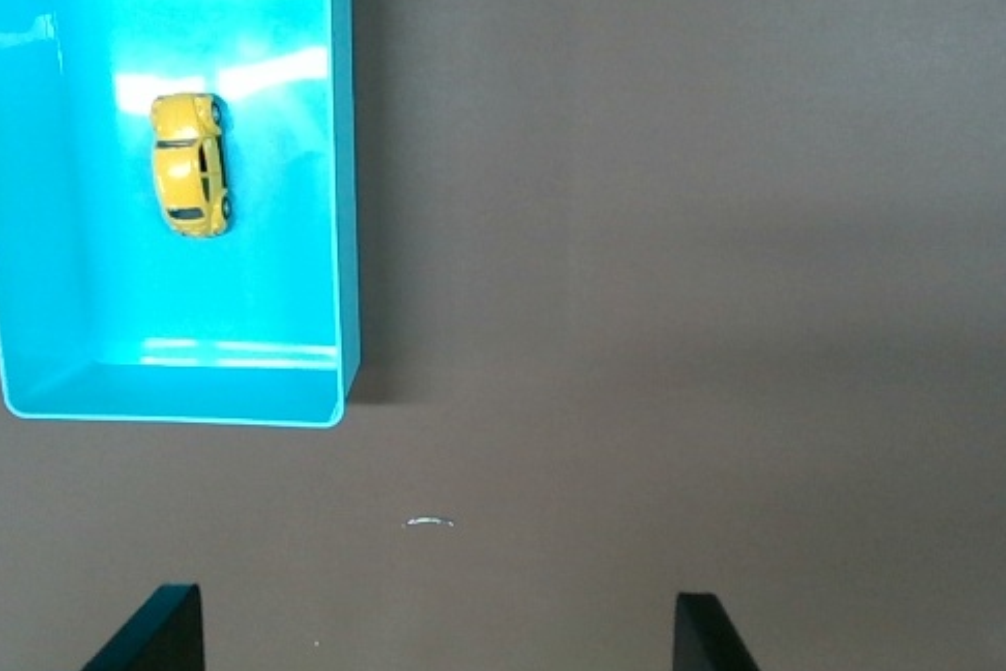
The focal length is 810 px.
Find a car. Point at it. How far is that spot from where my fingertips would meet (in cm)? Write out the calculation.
Where the fingertips would meet: at (440, 637), depth ~ 16.4 cm
Car: at (187, 119), depth ~ 57.8 cm
Ahead = object depth - fingertip depth = 57.8 - 16.4 = 41.4 cm
Right of the fingertips ~ -20.9 cm
Down from the fingertips ~ -21.8 cm
Distance = sqrt(ahead**2 + right**2 + down**2) = sqrt(41.4**2 + (-20.9)**2 + (-21.8)**2) = 51.2 cm
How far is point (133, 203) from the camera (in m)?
0.624
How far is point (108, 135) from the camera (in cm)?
61.2
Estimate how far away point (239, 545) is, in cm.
68.9
